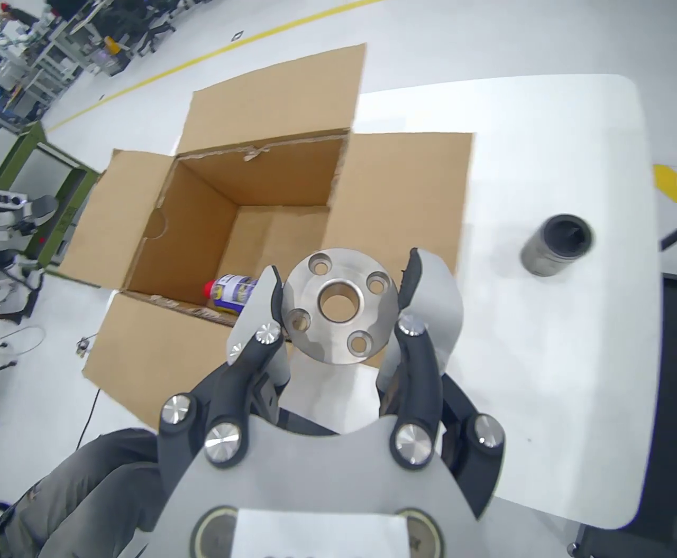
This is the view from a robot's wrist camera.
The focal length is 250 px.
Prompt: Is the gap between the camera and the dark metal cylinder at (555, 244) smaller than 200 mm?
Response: no

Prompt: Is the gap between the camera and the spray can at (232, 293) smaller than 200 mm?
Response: no

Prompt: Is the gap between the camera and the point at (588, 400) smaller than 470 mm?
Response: yes

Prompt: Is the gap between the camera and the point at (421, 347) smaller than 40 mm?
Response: no

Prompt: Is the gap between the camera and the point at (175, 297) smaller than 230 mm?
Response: no

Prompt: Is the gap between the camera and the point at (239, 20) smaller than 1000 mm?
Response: no

